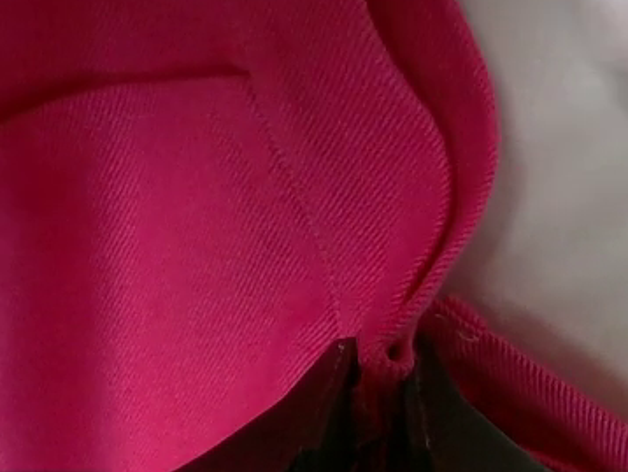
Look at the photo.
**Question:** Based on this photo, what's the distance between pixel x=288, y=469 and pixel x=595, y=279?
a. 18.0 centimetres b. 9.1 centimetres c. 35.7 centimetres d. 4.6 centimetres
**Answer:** b.

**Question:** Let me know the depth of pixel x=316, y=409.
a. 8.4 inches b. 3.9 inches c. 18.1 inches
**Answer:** b.

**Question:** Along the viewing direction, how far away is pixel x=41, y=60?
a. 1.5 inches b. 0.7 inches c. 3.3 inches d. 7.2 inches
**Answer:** d.

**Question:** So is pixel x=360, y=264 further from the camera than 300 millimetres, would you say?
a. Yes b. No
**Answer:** b.

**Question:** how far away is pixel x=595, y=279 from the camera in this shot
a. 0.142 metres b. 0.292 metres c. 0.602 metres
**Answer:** a.

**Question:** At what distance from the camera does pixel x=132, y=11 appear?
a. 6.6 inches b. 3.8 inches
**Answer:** a.

